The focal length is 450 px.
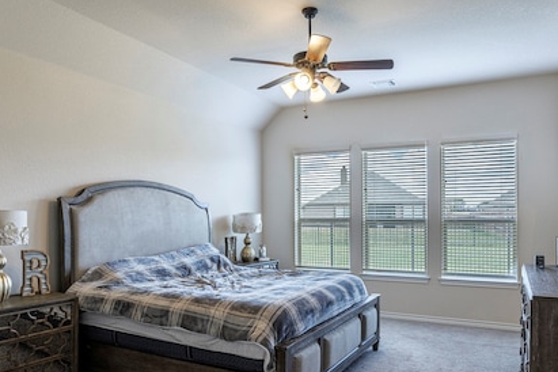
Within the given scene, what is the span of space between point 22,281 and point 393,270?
162 inches

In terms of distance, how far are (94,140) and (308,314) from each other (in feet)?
8.49

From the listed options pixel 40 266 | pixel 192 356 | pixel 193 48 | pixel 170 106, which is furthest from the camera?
pixel 170 106

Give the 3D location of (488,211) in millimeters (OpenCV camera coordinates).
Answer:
(2404, 297, 5192)

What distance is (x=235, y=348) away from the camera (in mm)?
2747

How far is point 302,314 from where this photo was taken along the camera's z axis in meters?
2.93

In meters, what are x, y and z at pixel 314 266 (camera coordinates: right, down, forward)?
(0.49, 1.13, 6.20)

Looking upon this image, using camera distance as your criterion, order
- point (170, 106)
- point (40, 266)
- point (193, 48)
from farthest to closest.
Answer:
1. point (170, 106)
2. point (193, 48)
3. point (40, 266)

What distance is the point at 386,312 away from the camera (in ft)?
18.2

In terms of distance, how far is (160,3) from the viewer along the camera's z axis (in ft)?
11.0

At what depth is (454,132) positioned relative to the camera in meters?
5.36

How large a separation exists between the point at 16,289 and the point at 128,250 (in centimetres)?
103

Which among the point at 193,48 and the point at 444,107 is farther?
the point at 444,107

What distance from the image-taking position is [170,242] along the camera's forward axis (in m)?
4.76

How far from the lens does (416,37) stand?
3.95 meters

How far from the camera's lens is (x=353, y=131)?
5.96m

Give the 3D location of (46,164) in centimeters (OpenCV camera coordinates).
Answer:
(-193, -17, 379)

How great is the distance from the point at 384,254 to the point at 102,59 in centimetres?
391

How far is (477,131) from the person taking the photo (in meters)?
5.25

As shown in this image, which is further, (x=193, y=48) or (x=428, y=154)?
(x=428, y=154)

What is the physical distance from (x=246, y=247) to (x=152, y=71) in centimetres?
236

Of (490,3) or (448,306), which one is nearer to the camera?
(490,3)

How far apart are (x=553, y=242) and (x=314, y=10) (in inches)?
141
